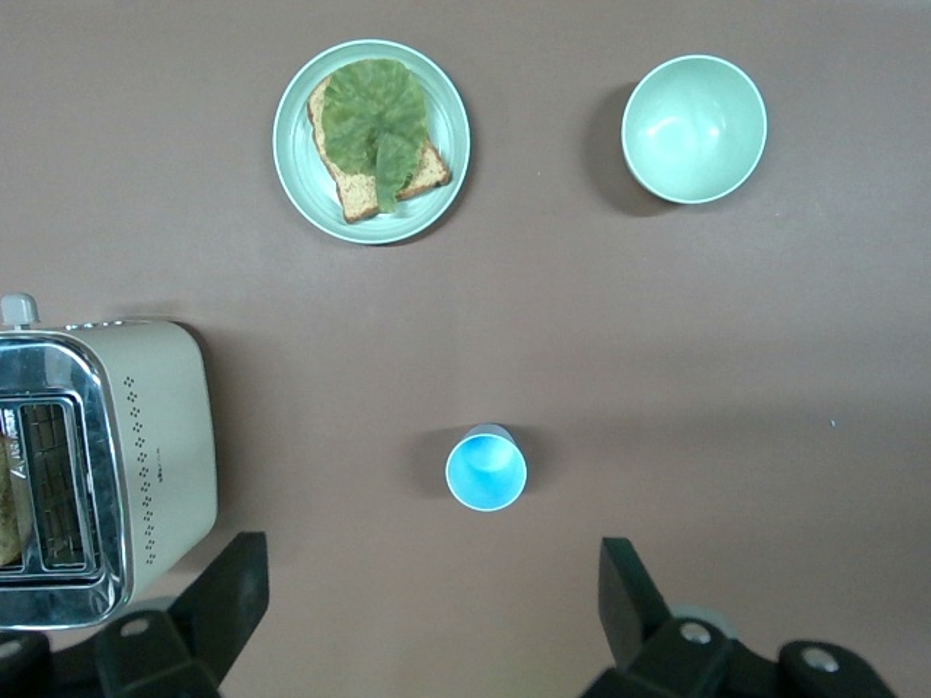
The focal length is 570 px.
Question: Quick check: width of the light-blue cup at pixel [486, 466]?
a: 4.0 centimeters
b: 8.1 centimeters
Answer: b

